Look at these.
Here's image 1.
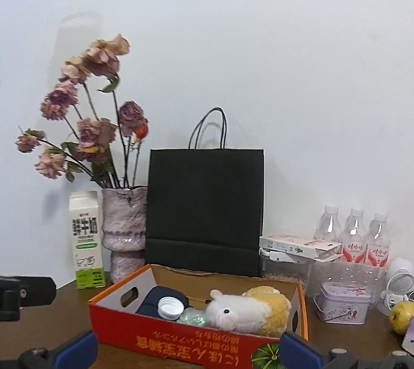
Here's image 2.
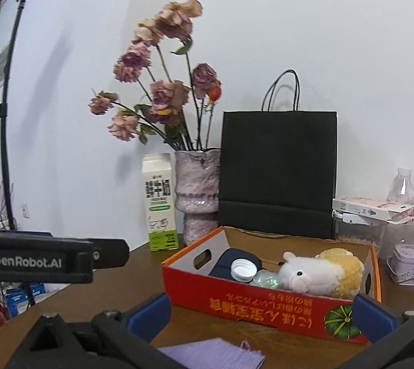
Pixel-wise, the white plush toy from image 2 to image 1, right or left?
left
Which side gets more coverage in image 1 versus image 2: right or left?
right
